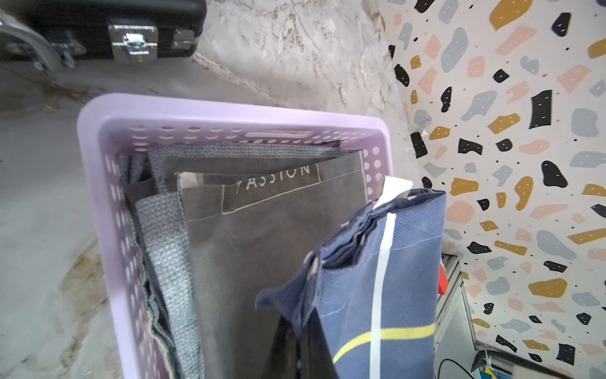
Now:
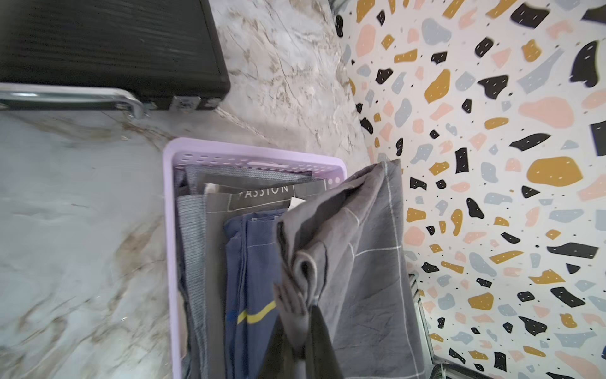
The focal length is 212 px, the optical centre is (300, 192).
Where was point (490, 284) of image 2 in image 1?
[563, 268]
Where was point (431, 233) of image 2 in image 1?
[484, 208]
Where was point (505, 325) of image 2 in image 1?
[579, 316]
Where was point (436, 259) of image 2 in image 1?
[488, 238]
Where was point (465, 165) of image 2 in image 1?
[546, 115]
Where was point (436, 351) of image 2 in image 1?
[480, 336]
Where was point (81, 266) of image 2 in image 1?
[5, 313]
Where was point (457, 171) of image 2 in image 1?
[532, 126]
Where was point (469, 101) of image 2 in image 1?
[565, 17]
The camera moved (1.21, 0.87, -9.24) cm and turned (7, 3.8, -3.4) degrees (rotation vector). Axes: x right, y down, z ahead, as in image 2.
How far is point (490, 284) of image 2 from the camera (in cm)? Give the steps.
Same point in image 1: (563, 268)
Lens distortion: small, but non-square pixels can throw off triangulation
Estimated depth ≈ 51.0 cm
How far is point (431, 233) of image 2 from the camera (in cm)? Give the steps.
Same point in image 1: (484, 208)
Lens distortion: small
Without the rotation = (484, 208) rotated by (-7, -3.8, 3.4) degrees = (462, 243)
Shift in x = 462 - 431 = 31 px
Pixels from centre = 462 - 300 = 162 px
Depth = (focal length × move right - pixels from centre × move ahead) / shift = (212 × 1.21 - 162 × (-9.24)) / 31 = (256.52 - (-1496.88)) / 31 = 1753.4 / 31 = 56.6 cm
